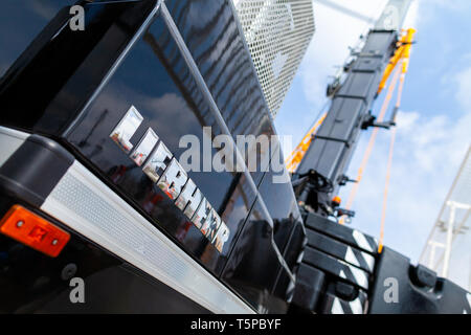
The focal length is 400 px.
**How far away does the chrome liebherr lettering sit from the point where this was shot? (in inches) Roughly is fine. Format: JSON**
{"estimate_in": 49}

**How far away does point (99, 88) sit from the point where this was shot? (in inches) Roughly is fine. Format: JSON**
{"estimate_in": 40}

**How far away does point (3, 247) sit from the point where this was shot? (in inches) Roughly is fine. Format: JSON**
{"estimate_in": 36}

